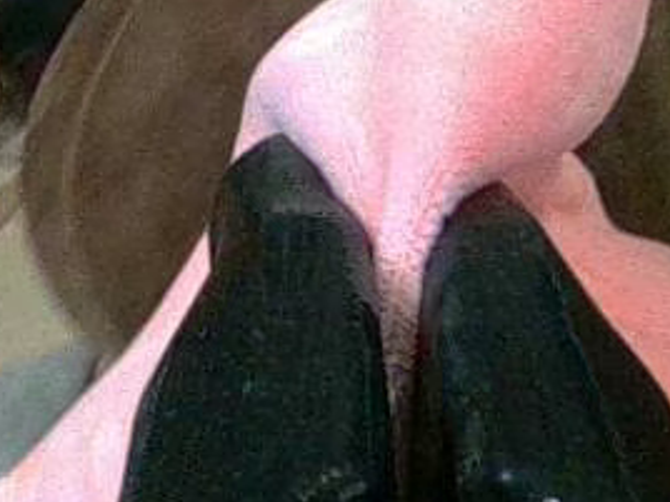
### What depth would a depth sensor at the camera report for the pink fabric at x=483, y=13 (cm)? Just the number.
8.3

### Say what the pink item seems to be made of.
Soft, stretchy fabric

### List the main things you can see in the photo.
A pink cloth-like item, a pair of black gripper fingers and a brown surface with a rounded edge are in view.

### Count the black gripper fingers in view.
There are two black gripper fingers.

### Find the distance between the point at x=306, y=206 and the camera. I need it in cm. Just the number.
8.0

